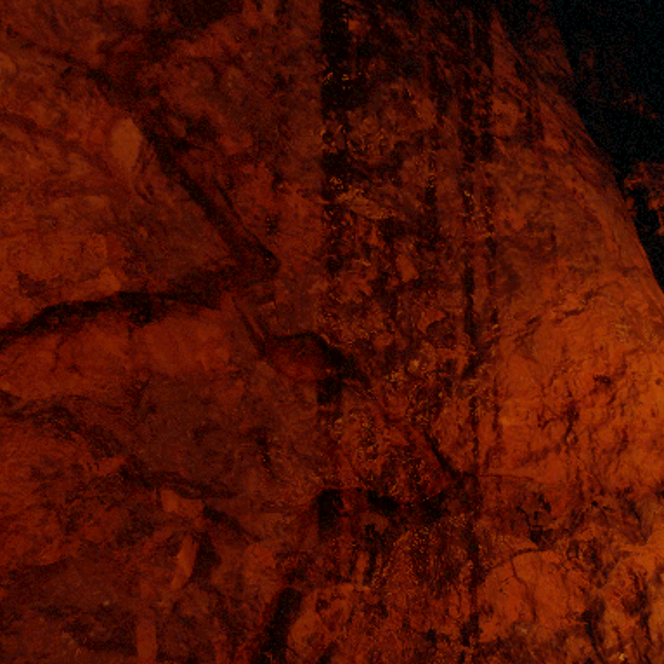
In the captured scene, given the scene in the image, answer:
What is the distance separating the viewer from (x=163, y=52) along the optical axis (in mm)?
1871

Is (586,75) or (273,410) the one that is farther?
(586,75)

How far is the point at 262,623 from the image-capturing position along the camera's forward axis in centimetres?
152

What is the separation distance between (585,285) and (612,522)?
886 mm

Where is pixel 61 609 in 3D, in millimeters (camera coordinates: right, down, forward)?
(-713, 734, 1402)

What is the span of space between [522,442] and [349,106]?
51.3 inches

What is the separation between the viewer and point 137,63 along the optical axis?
6.05 ft

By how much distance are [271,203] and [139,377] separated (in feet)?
2.31

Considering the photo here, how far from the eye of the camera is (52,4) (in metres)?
1.84

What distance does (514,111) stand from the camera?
2386 mm

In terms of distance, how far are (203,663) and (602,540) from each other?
1.30 m

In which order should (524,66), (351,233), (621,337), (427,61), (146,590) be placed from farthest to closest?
(524,66) → (427,61) → (621,337) → (351,233) → (146,590)

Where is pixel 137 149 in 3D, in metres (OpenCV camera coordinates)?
(-0.59, -0.54, 1.75)

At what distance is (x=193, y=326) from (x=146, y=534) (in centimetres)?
61

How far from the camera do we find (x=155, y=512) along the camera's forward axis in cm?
152

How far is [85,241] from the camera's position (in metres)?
1.64

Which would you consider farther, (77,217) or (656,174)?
(656,174)

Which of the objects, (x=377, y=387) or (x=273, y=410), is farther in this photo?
(x=377, y=387)

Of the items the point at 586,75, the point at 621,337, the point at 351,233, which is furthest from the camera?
the point at 586,75

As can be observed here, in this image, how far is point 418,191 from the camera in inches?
81.3

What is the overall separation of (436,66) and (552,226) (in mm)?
759

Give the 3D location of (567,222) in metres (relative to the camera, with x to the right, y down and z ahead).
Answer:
(0.94, -0.42, 2.25)

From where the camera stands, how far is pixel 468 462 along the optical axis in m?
1.78
